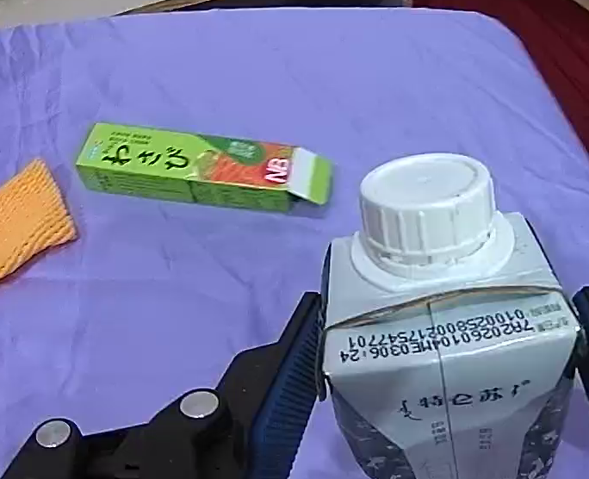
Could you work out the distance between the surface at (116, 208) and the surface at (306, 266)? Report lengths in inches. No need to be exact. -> 5 in
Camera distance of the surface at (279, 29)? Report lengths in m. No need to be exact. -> 0.46 m
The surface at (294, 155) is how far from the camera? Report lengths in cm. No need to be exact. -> 33 cm
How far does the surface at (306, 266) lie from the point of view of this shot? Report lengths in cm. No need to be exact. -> 32 cm
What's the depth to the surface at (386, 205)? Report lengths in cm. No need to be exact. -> 10 cm
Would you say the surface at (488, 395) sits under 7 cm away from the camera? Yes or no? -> no
